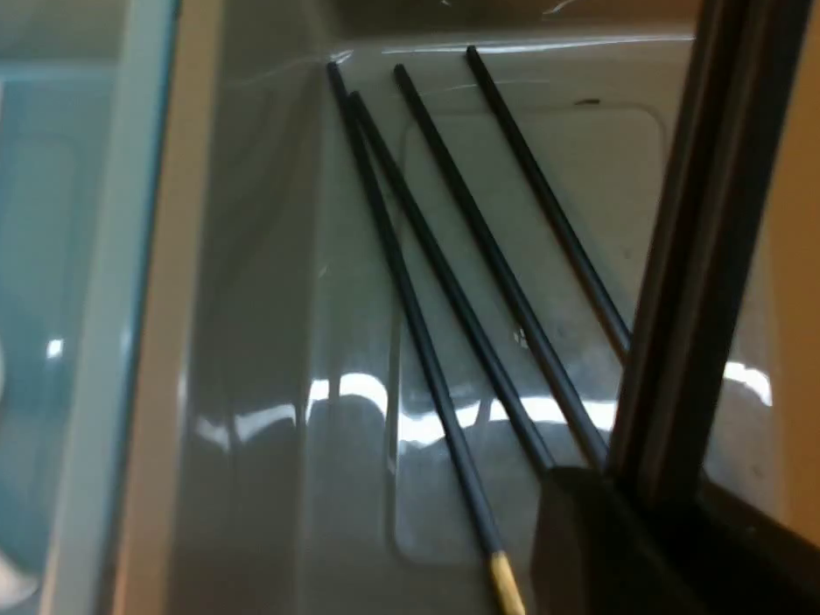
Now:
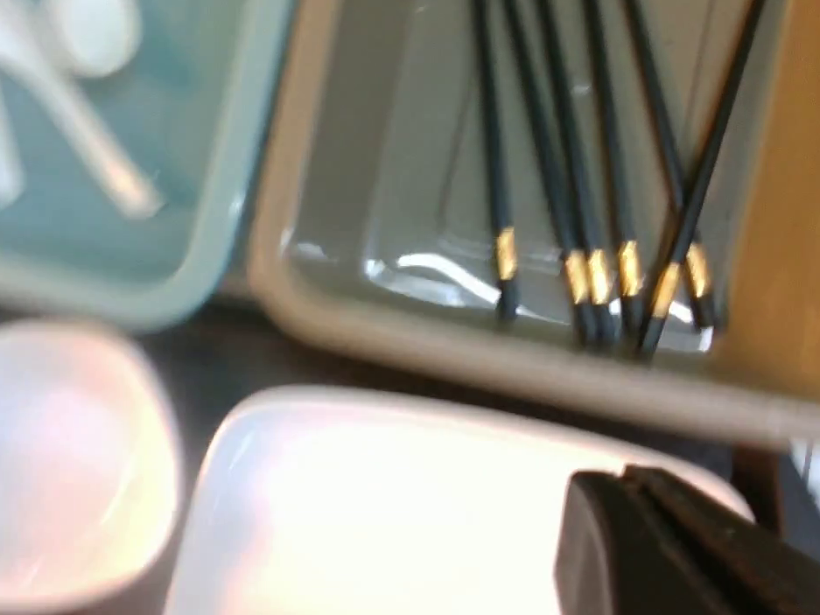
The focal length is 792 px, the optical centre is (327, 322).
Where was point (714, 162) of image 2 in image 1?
[720, 409]
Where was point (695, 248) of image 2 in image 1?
hidden
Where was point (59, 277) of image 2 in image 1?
out of view
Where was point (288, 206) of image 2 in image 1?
out of view
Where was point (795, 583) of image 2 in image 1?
on the gripper
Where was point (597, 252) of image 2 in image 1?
hidden
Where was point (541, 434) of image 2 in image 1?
out of view
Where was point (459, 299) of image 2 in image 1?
out of view
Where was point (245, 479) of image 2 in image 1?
out of view
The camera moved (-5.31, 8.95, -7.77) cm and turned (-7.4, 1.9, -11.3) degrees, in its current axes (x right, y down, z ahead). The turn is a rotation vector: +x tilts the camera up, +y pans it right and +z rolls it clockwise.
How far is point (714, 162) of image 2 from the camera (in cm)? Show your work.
Same point in image 1: (720, 409)
Lens distortion: small
With the camera's turn undone = (720, 409) rotated by (7.4, -1.9, 11.3) degrees = (670, 377)
Shift in y = 377 − 162 = 215 px
Pixels from centre = 377 − 322 = 55 px
Depth = (focal length × move down − pixels from centre × move ahead) ÷ shift = (792 × 8.95 − 55 × (-7.77)) ÷ 215 = (7088.4 − (-427.35)) ÷ 215 = 7515.75 ÷ 215 = 35.0 cm
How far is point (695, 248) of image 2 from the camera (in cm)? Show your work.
Same point in image 1: hidden, so can't triangulate
Depth by eye ≈ 34.9 cm
